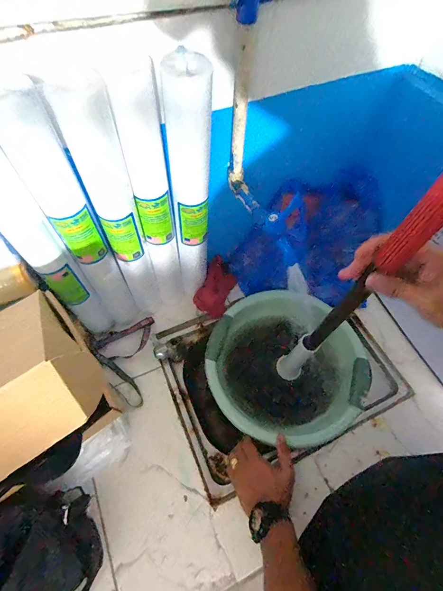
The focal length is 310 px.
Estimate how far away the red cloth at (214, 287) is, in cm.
75.9
